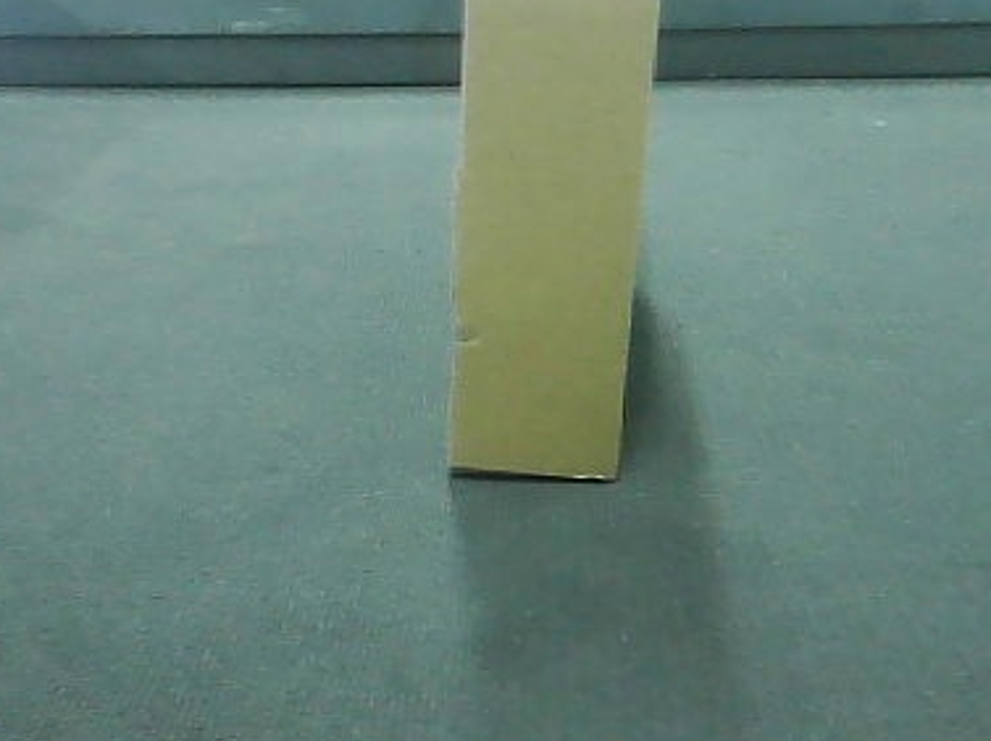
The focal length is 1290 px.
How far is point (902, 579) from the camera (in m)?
0.36
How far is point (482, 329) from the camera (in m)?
0.39
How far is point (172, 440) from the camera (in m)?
0.46
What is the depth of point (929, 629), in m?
0.34
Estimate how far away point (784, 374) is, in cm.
50.3
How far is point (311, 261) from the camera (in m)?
0.67
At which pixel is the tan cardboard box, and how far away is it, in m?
(561, 27), 0.355 m
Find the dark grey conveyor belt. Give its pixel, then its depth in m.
(61, 377), 0.528 m
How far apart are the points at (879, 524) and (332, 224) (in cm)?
43.5
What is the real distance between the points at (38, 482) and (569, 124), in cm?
21.4
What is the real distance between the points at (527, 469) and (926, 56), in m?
0.80
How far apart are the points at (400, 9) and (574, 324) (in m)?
0.74
